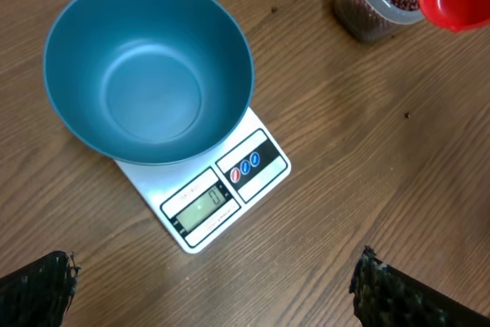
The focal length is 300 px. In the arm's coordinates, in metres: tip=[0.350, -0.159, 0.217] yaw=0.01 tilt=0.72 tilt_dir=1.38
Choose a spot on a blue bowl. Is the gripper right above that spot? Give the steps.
Blue bowl: at (149, 60)
Where the gripper would land: (179, 247)
Error right in the picture ≈ -0.040 m
Error up in the picture ≈ 0.185 m
Picture right, in the arm's axes = (cos(yaw), sin(yaw)) = (cos(0.01), sin(0.01)) = (1.000, 0.010)
Picture up, in the arm's axes = (-sin(yaw), cos(yaw)) = (-0.010, 1.000)
Move = error right · picture right + error up · picture up = -0.040 · (1.000, 0.010) + 0.185 · (-0.010, 1.000) = (-0.042, 0.185) m
Target = tip + move = (0.350, -0.159) + (-0.042, 0.185) = (0.308, 0.026) m
Length of the move = √((-0.042)² + 0.185²) = 0.190 m
Lined up (within 0.02 m)? 0.190 ≥ 0.02, so no
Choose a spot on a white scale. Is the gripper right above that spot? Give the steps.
White scale: at (200, 192)
Where the gripper would land: (179, 247)
Error right in the picture ≈ 0.019 m
Error up in the picture ≈ 0.055 m
Picture right, in the arm's axes = (cos(yaw), sin(yaw)) = (cos(0.01), sin(0.01)) = (1.000, 0.010)
Picture up, in the arm's axes = (-sin(yaw), cos(yaw)) = (-0.010, 1.000)
Move = error right · picture right + error up · picture up = 0.019 · (1.000, 0.010) + 0.055 · (-0.010, 1.000) = (0.018, 0.055) m
Target = tip + move = (0.350, -0.159) + (0.018, 0.055) = (0.368, -0.104) m
Length of the move = √(0.018² + 0.055²) = 0.058 m
Lined up (within 0.02 m)? 0.058 ≥ 0.02, so no
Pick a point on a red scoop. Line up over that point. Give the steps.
Red scoop: at (457, 14)
Where the gripper would land: (179, 247)
Error right in the picture ≈ 0.194 m
Error up in the picture ≈ 0.173 m
Picture right, in the arm's axes = (cos(yaw), sin(yaw)) = (cos(0.01), sin(0.01)) = (1.000, 0.010)
Picture up, in the arm's axes = (-sin(yaw), cos(yaw)) = (-0.010, 1.000)
Move = error right · picture right + error up · picture up = 0.194 · (1.000, 0.010) + 0.173 · (-0.010, 1.000) = (0.192, 0.175) m
Target = tip + move = (0.350, -0.159) + (0.192, 0.175) = (0.542, 0.016) m
Length of the move = √(0.192² + 0.175²) = 0.260 m
Already lined up (within 0.02 m)? 0.260 ≥ 0.02, so no
